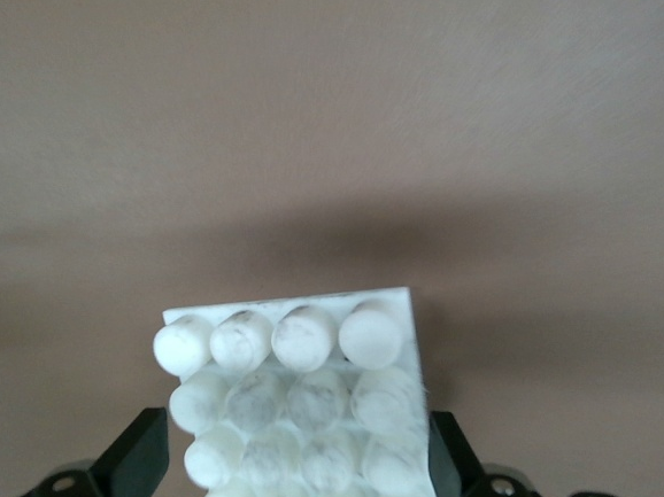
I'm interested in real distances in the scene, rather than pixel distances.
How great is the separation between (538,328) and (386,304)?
7.8cm

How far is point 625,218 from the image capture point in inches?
6.66

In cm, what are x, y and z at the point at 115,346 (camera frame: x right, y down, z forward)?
(-12.5, 5.6, 25.4)

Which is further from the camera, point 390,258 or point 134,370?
point 134,370

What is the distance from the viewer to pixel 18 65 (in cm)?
23.4

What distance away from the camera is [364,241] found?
20.2 cm

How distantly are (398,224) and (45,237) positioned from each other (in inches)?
7.89

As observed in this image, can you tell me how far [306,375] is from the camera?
161mm

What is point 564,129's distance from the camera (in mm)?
170

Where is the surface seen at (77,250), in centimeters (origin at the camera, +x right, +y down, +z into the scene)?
(-14.3, 0.1, 24.7)

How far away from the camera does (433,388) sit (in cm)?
20.7

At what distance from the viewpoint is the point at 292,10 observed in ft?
0.627

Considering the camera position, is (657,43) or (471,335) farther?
(471,335)

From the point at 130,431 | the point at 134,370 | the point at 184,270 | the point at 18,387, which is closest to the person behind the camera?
the point at 130,431

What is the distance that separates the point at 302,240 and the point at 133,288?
103 millimetres

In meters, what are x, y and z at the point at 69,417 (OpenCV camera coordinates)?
(-0.166, 0.107, 0.275)

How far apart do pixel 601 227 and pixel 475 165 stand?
54 mm

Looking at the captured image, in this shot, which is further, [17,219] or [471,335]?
[17,219]

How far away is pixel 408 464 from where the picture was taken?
0.482ft

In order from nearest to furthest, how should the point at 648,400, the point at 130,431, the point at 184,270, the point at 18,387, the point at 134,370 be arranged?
the point at 130,431 < the point at 648,400 < the point at 184,270 < the point at 134,370 < the point at 18,387

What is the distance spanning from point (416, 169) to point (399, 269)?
0.146ft

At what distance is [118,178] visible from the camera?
0.758 feet

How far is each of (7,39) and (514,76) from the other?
0.824 ft
